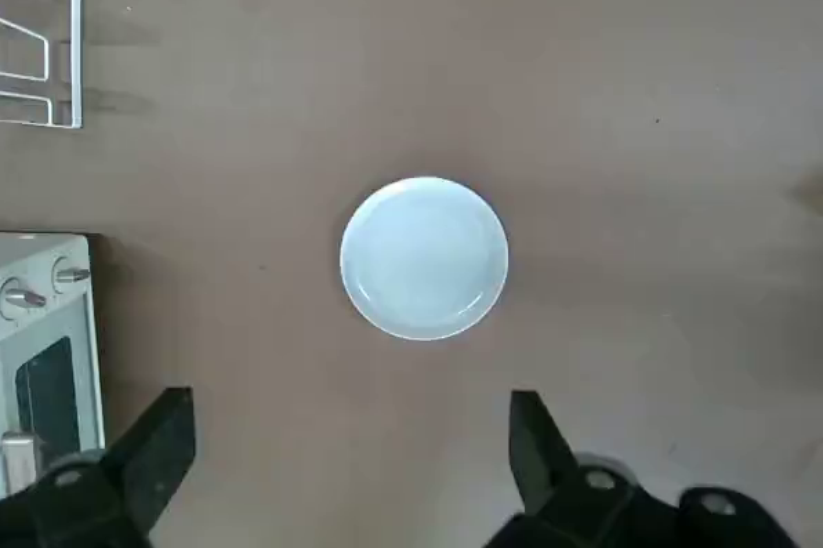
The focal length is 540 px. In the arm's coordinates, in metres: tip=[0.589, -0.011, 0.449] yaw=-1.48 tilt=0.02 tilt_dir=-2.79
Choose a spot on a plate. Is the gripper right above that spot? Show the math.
Plate: at (423, 243)
Going straight down, the gripper lands at: (380, 212)
Error right in the image ≈ 0.047 m
Error up in the image ≈ -0.035 m
Image right, in the arm's axes = (cos(yaw), sin(yaw)) = (cos(-1.48), sin(-1.48)) = (0.091, -0.996)
Image up, in the arm's axes = (-sin(yaw), cos(yaw)) = (0.996, 0.091)
Move = error right × image right + error up × image up = 0.047 × (0.091, -0.996) + (-0.035) × (0.996, 0.091) = (-0.031, -0.050) m
Goal = tip + move = (0.589, -0.011) + (-0.031, -0.050) = (0.558, -0.061) m
Distance to move = √((-0.031)² + (-0.050)²) = 0.059 m
Lined up (within 0.02 m)? 0.059 ≥ 0.02, so no
